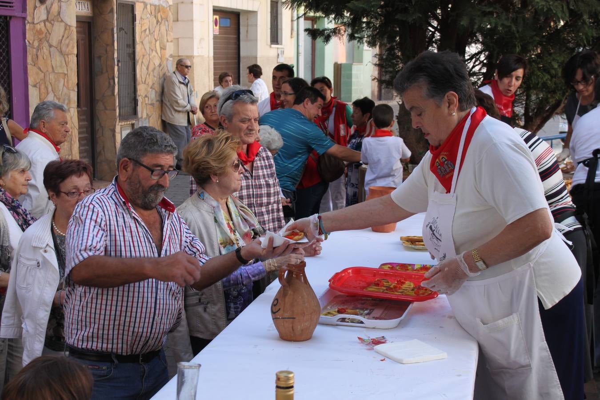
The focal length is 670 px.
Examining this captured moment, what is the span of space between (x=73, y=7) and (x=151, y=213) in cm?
711

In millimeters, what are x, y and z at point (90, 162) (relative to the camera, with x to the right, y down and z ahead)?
(-3233, -571, 10266)

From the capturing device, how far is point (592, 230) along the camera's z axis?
4.40 m

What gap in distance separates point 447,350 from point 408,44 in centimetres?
461

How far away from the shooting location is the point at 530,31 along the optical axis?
5.76 metres

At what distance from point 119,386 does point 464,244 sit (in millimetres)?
1386

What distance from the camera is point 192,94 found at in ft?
38.1

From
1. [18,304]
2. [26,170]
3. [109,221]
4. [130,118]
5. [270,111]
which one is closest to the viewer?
[109,221]

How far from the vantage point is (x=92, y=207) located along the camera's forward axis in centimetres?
234

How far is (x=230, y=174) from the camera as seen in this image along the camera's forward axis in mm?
3152

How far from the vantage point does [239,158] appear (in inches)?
154

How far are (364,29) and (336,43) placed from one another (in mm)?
15291

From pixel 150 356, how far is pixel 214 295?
518 mm

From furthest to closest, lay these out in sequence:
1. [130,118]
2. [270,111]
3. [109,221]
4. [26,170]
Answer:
1. [130,118]
2. [270,111]
3. [26,170]
4. [109,221]

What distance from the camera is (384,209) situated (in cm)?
317

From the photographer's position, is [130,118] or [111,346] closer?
[111,346]

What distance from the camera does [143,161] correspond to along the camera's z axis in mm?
2451

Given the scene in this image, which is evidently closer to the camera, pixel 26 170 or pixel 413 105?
pixel 413 105

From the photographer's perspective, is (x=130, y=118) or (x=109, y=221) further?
(x=130, y=118)

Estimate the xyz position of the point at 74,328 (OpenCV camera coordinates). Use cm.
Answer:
(-83, 47, 244)

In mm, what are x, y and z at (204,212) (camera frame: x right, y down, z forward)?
(-446, 59, 3119)

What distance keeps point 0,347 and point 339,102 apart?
464cm

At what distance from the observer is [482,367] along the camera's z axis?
275cm
